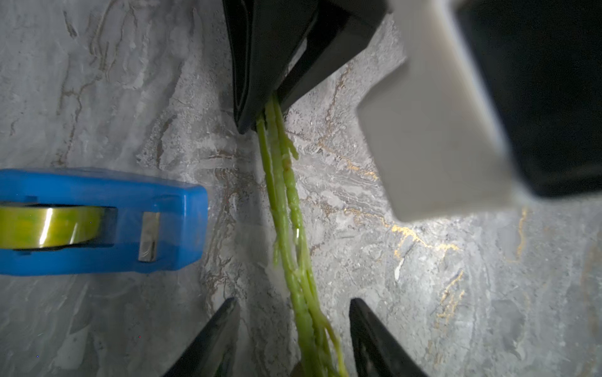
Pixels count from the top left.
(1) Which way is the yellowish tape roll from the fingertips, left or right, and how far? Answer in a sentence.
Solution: Lining my fingers up with the yellowish tape roll takes a sideways move of 11.8 cm to the left.
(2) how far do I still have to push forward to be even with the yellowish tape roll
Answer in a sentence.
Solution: The forward offset of the yellowish tape roll from the gripper's fingertips along the approach axis is 1.7 cm.
